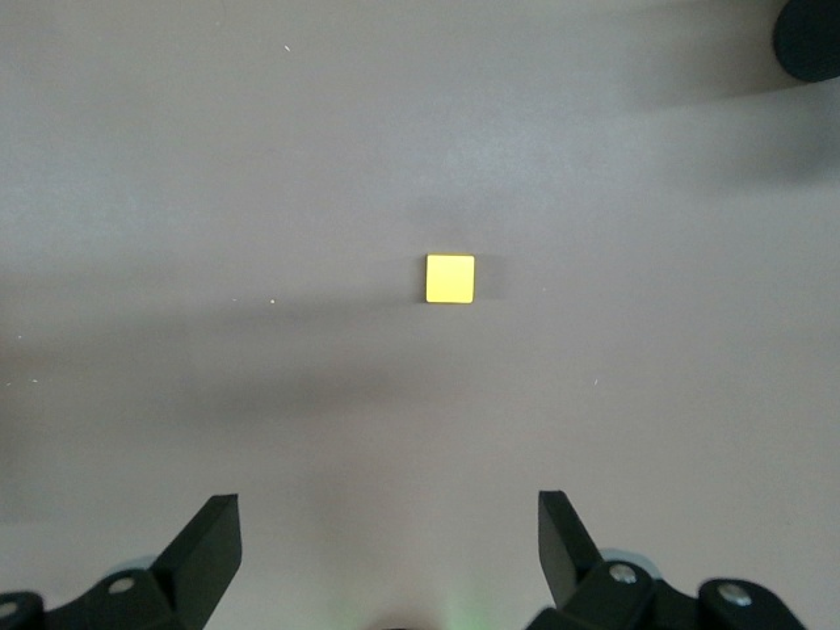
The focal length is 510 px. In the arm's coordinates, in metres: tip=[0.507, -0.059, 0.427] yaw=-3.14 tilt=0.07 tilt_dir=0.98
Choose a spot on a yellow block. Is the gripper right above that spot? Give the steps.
Yellow block: pixel (449, 278)
Spot straight below the gripper: (424, 303)
Gap right in the picture ≈ 0.028 m
Gap up in the picture ≈ 0.034 m
Picture right, in the arm's axes = (cos(yaw), sin(yaw)) = (cos(-3.14), sin(-3.14)) = (-1.000, -0.002)
Picture up, in the arm's axes = (-sin(yaw), cos(yaw)) = (0.002, -1.000)
Move = gap right × picture right + gap up × picture up = 0.028 × (-1.000, -0.002) + 0.034 × (0.002, -1.000) = (-0.028, -0.034) m
Target = tip + move = (0.507, -0.059) + (-0.028, -0.034) = (0.479, -0.093) m
Length of the move = √((-0.028)² + (-0.034)²) = 0.044 m
Lined up (within 0.02 m)? 0.044 ≥ 0.02, so no
